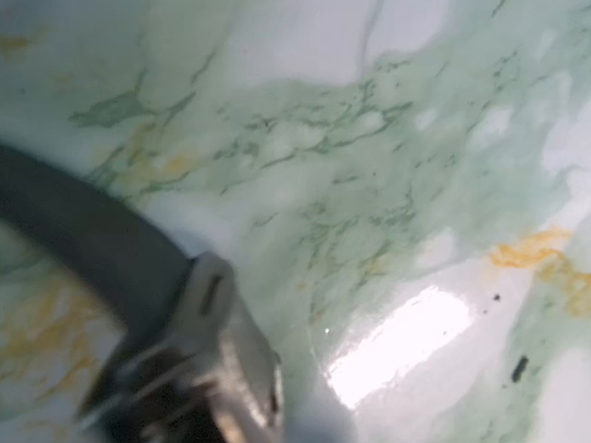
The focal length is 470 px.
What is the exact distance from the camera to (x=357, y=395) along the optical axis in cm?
10.2

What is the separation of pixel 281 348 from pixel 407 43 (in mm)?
64

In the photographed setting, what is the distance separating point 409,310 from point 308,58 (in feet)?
0.177

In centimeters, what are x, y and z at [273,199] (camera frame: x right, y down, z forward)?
(-0.4, -0.4, 9.6)

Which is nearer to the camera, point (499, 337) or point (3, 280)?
point (3, 280)

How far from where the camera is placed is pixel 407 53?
0.326ft

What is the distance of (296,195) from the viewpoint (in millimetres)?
97

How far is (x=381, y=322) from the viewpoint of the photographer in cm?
10.2

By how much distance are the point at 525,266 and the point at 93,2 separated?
0.103 meters

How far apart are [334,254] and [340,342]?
1.8cm

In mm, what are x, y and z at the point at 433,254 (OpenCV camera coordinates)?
(30, 7, 103)

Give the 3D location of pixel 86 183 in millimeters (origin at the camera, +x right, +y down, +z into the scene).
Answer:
(-39, -6, 88)

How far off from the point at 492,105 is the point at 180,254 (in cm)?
7.2

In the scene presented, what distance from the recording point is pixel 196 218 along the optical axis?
0.305ft

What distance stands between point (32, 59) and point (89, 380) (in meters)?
0.057

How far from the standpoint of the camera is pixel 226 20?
0.302 feet

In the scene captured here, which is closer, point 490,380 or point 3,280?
point 3,280

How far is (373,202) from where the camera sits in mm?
100

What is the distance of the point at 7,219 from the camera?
0.082 meters

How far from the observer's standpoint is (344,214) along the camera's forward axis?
9.9 cm
